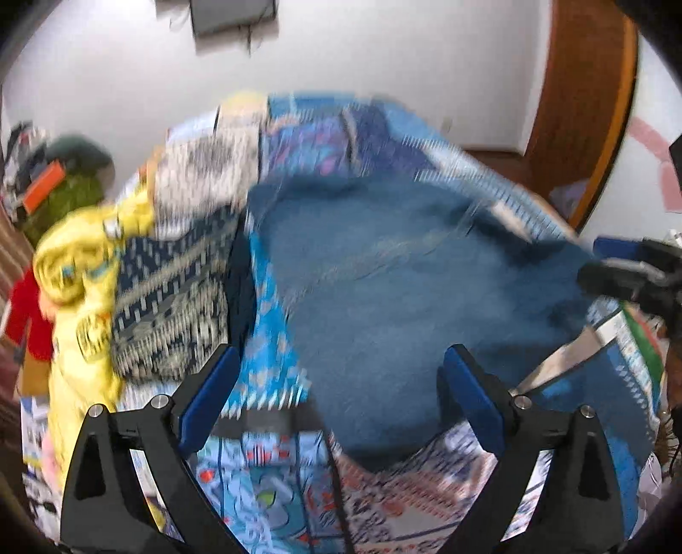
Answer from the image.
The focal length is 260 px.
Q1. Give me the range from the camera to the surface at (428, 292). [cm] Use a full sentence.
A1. In camera coordinates, the surface at (428, 292) has a depth of 17.7 cm.

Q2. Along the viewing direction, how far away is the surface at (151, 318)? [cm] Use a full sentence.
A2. In camera coordinates, the surface at (151, 318) has a depth of 25.2 cm.

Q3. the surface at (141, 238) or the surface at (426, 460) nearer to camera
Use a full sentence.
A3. Comparing how far the surface at (141, 238) and the surface at (426, 460) are from the camera, the nearer is the surface at (426, 460).

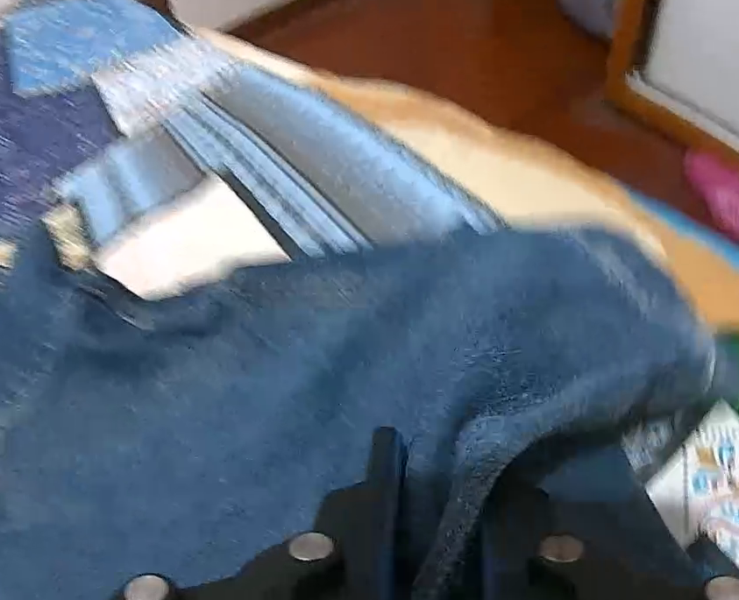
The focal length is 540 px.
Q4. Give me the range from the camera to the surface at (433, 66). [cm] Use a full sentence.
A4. In camera coordinates, the surface at (433, 66) has a depth of 127.6 cm.

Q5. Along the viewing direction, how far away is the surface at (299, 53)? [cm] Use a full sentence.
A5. In camera coordinates, the surface at (299, 53) has a depth of 138.2 cm.

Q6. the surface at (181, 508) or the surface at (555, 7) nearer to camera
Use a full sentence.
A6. Comparing how far the surface at (181, 508) and the surface at (555, 7) are from the camera, the nearer is the surface at (181, 508).

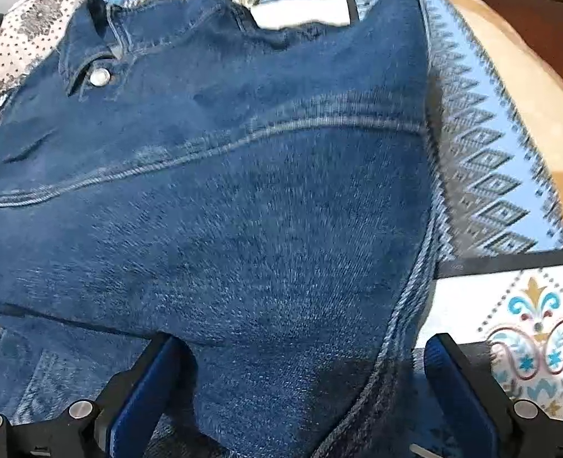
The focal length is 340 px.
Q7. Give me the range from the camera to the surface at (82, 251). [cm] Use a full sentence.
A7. In camera coordinates, the surface at (82, 251) has a depth of 12.6 cm.

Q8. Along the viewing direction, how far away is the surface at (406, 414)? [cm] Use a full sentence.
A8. In camera coordinates, the surface at (406, 414) has a depth of 10.1 cm.

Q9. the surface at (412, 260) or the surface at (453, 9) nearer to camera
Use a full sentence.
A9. Comparing how far the surface at (412, 260) and the surface at (453, 9) are from the camera, the nearer is the surface at (412, 260).

